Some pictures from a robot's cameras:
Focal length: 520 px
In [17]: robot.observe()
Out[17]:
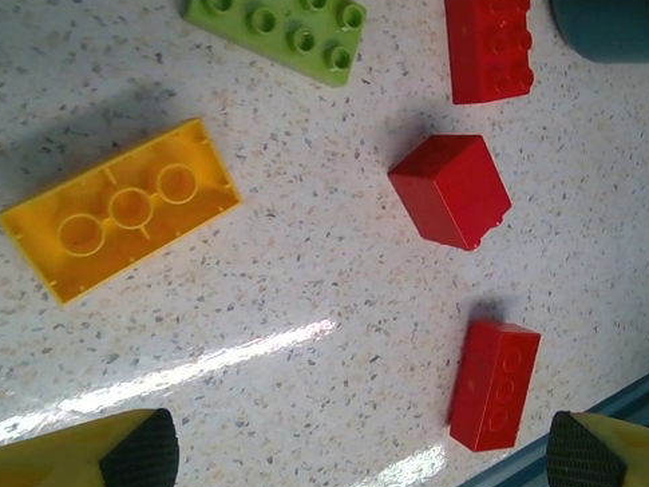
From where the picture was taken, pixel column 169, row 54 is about eighteen centimetres away.
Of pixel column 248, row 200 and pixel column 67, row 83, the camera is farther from pixel column 248, row 200.
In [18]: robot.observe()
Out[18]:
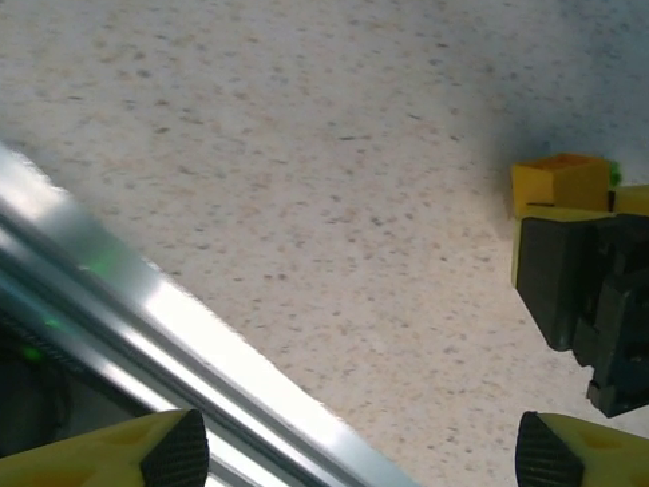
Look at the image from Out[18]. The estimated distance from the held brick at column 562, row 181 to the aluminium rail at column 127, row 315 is twenty-one centimetres.
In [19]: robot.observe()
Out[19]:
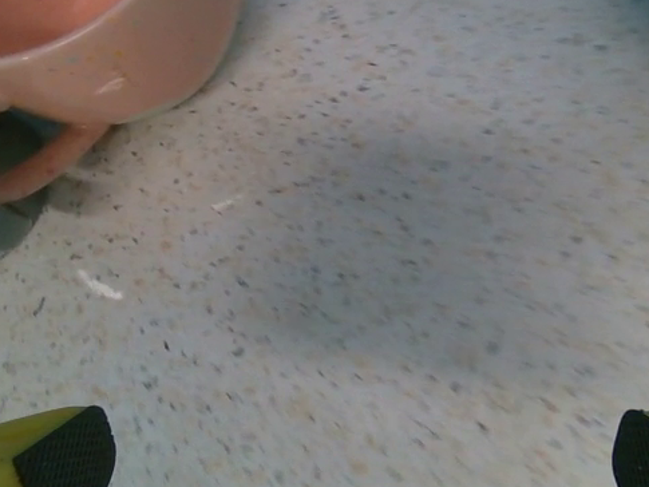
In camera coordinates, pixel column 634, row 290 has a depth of seventeen centimetres.
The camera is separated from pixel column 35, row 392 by twenty-one centimetres.
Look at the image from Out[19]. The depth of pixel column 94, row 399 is twenty centimetres.
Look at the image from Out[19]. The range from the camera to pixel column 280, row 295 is twenty centimetres.
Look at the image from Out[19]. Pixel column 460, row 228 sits nineteen centimetres from the camera.
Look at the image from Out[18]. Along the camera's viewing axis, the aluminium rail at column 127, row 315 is twenty-four centimetres out.
